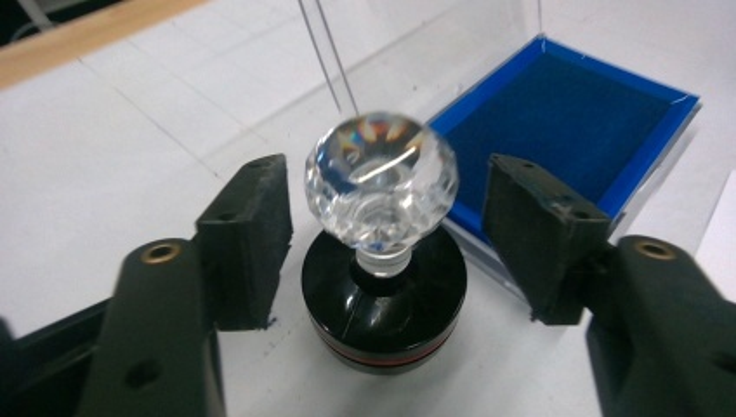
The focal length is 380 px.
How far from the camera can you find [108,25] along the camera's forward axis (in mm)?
297

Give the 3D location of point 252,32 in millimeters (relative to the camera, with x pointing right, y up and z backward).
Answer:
(-78, 119, -253)

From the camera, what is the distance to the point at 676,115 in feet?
0.563

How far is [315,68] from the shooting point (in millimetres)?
226

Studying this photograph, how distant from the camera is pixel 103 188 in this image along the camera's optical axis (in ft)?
0.569

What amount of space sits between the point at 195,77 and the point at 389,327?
0.195 meters

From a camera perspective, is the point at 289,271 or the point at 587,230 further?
the point at 289,271

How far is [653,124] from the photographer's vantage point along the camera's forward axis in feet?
0.555

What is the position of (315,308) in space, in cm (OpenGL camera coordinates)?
(-1.6, -3.0, -11.3)

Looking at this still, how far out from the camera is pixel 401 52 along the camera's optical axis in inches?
9.20

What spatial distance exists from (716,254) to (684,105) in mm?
73

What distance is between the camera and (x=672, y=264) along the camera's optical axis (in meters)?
0.067

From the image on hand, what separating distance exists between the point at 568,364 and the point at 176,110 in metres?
0.218

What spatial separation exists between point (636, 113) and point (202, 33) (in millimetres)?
261

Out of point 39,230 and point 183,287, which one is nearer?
point 183,287

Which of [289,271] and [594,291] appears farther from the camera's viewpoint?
[289,271]

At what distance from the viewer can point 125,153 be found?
0.187m

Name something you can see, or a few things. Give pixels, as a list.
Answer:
- upright stamp (382,252)
